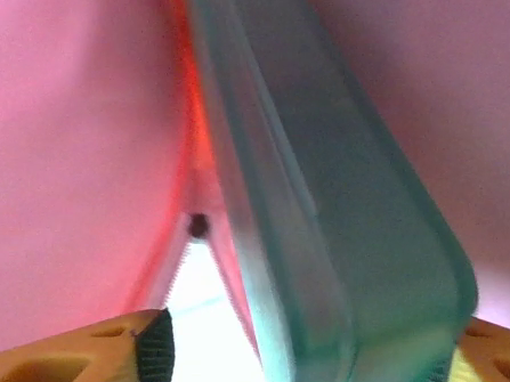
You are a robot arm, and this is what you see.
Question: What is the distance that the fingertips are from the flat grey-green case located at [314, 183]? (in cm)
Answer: 3.7 centimetres, roughly.

